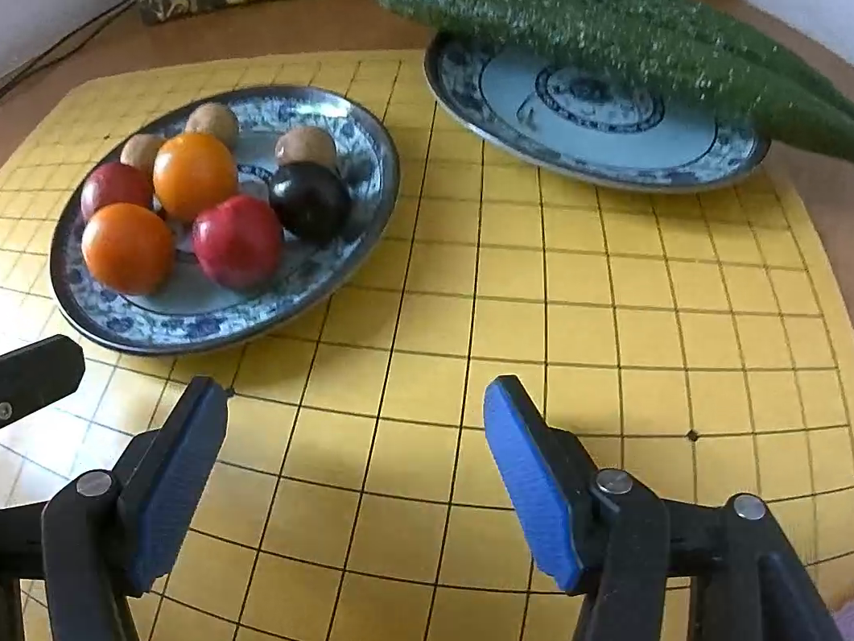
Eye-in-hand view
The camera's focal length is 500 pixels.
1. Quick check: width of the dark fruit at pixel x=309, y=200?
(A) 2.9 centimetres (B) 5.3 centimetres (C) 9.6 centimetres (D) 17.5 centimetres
A
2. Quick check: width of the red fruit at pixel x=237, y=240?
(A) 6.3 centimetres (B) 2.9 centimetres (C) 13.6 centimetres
B
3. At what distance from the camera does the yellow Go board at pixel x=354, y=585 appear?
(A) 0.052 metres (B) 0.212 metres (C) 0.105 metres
C
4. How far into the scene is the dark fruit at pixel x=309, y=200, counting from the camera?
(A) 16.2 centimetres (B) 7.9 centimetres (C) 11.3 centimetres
A
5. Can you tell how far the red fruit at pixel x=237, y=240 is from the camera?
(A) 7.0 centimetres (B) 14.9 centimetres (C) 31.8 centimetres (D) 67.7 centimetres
B
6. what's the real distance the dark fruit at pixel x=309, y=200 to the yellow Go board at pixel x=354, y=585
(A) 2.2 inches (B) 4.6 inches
B
